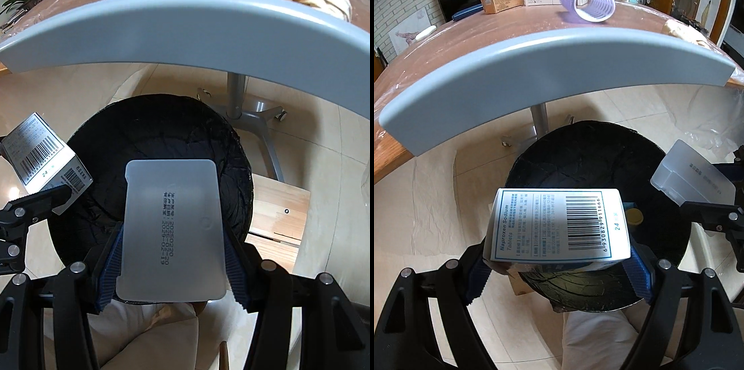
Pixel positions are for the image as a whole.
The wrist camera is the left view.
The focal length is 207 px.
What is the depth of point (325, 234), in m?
0.69
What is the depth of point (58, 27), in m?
0.08
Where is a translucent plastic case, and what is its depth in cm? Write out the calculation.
Position in the image: (171, 230)
Endpoints: (123, 232), (223, 230)
Size in pixels = sqrt((223 - 123)**2 + (232 - 230)**2) = 100 px
Actual size ~ 5.1 cm
Depth = focal length * actual size / size in pixels = 207 * 5.1 / 100 = 10.6 cm
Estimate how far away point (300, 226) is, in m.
0.36
